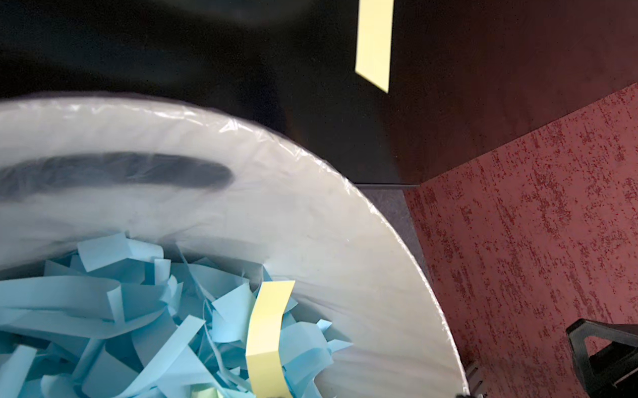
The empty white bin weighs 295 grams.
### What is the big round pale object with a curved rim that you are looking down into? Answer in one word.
Bin

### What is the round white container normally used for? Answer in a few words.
Holding waste

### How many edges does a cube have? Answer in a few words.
Twelve edges

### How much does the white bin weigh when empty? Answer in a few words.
295 grams

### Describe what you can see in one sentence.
A round white bin holds a pile of light blue paper strips and a yellow one, with another yellow strip against a dark surface above and a mottled red surface to the right.

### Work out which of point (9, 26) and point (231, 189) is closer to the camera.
point (9, 26)

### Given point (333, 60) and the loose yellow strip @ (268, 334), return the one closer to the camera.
point (333, 60)

